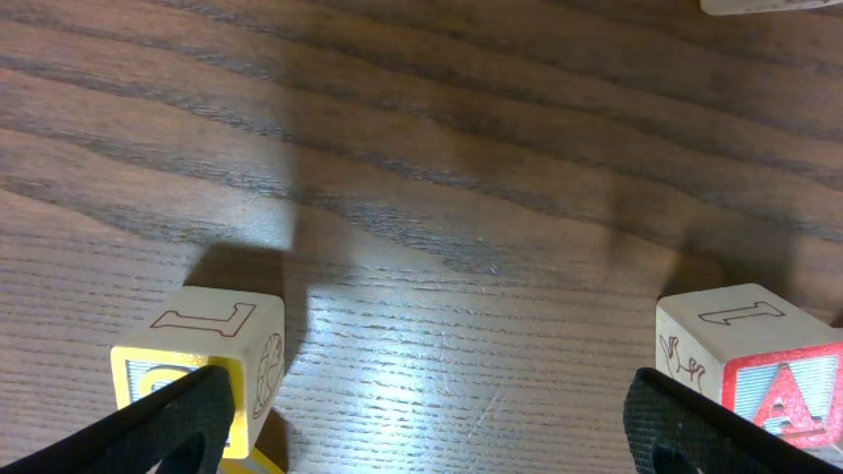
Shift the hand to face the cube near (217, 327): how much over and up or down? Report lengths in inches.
2.0 inches left; 0.2 inches up
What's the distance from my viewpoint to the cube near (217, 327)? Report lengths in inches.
~4.1 inches
